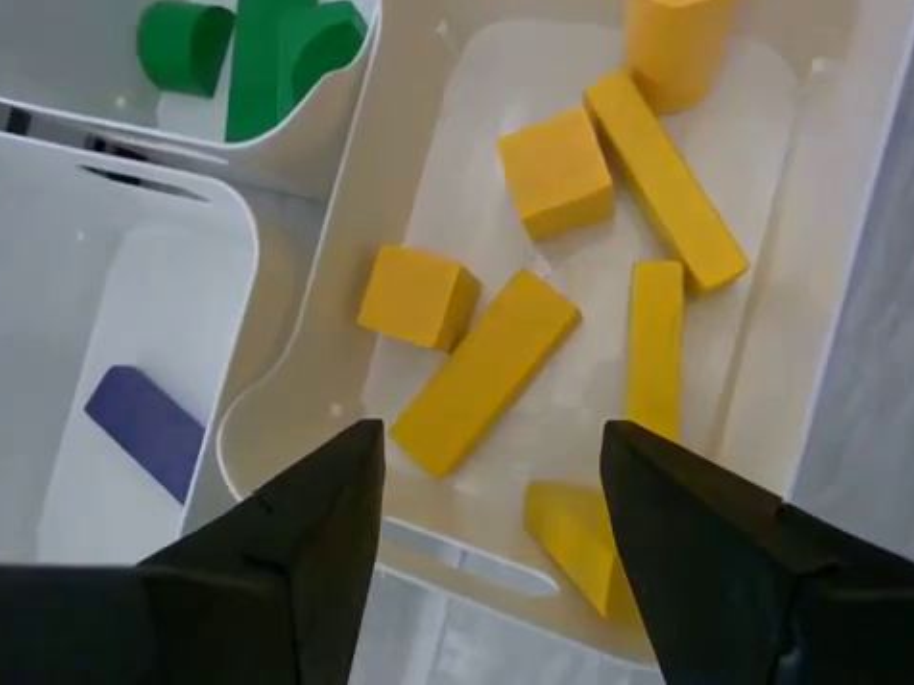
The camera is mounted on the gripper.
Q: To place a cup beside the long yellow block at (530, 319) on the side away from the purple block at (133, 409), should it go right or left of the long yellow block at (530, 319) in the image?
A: Right
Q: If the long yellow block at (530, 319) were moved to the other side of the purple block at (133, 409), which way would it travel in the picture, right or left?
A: Left
